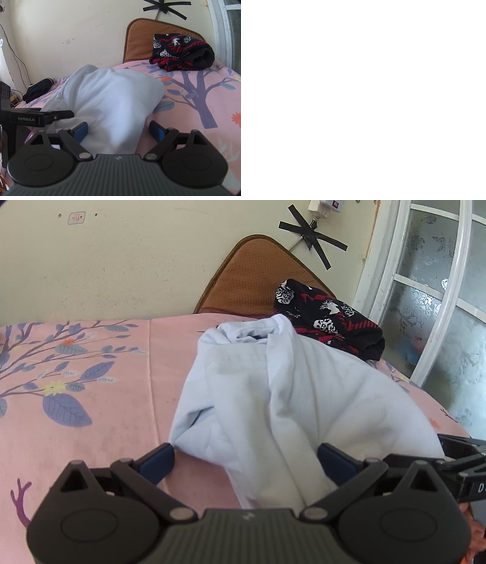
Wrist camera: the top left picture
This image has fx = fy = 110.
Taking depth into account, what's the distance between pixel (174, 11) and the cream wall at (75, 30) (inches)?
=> 17.4 inches
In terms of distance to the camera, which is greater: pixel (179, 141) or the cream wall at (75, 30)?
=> The cream wall at (75, 30)
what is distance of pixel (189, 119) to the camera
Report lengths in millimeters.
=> 122 millimeters
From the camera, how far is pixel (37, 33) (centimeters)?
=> 46.7 centimeters
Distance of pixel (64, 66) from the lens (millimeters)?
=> 543 millimeters
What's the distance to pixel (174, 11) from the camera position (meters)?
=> 0.298 meters
